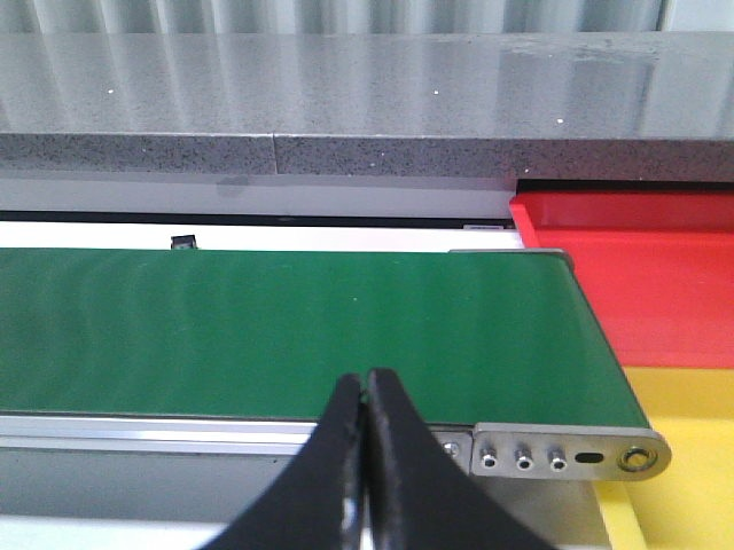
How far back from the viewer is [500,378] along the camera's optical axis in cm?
26.6

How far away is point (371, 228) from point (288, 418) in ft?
1.073

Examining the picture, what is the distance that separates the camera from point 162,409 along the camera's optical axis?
0.837 ft

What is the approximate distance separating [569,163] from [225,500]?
38.7cm

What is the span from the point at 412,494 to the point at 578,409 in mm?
200

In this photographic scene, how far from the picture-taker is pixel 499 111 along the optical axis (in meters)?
0.557

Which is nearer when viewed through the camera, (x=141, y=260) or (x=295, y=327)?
(x=295, y=327)

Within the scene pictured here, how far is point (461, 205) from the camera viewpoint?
0.549 metres

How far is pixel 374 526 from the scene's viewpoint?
93 millimetres

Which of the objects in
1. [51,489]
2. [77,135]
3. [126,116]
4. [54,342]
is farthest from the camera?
[126,116]

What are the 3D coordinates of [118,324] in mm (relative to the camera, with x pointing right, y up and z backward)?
(-134, -35, -311)

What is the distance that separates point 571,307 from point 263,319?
17.2 cm

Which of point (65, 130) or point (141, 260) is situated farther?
point (65, 130)

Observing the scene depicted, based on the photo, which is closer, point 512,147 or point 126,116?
point 512,147

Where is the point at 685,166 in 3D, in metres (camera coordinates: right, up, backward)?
(0.276, 0.081, -0.488)

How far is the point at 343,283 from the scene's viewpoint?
0.341 m

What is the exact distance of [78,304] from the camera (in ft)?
1.075

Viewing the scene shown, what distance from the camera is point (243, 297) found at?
33.1cm

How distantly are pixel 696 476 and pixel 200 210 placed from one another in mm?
474

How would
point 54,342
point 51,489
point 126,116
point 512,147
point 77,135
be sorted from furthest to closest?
point 126,116
point 77,135
point 512,147
point 54,342
point 51,489

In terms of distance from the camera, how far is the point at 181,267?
0.361 m

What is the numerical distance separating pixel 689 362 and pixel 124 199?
517 millimetres

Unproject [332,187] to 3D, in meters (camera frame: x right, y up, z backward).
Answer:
(-0.030, 0.073, -0.551)
